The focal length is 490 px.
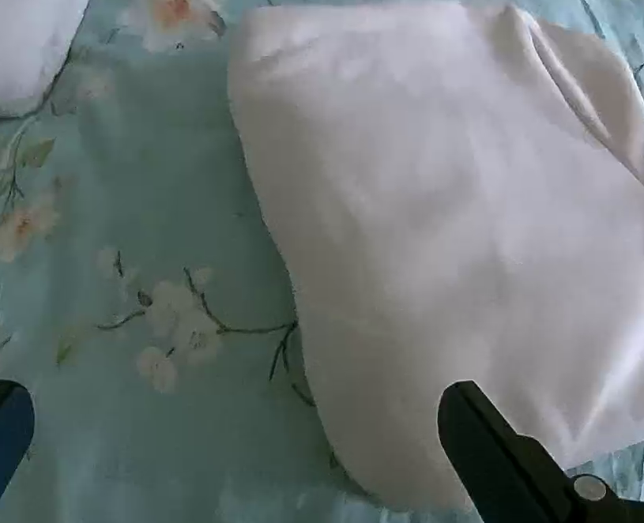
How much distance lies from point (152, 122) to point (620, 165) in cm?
30.3

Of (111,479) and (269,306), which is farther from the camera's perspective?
(269,306)

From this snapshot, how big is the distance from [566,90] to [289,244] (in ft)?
0.699

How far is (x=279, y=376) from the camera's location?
0.219m

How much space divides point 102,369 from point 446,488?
0.169m

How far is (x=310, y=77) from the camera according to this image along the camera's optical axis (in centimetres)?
24.8

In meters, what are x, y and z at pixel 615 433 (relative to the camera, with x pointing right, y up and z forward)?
(0.134, -0.076, 0.179)

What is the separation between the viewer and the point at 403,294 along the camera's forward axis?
0.174 meters

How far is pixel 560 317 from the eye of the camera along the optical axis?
0.595 ft

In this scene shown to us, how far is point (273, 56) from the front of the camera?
0.257 m

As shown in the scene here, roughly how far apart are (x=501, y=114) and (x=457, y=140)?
0.143 ft

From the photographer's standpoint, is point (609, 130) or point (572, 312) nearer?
point (572, 312)

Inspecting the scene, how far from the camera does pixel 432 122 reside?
236 mm

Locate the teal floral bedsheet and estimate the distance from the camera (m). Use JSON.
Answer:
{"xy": [56, 312], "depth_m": 0.235}

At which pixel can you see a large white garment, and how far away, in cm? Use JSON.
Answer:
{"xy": [467, 218], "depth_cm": 20.1}

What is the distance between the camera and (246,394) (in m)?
0.214

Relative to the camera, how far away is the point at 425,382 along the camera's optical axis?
15.5 centimetres

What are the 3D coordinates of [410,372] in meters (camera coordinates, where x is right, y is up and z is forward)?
(0.030, -0.036, 0.157)
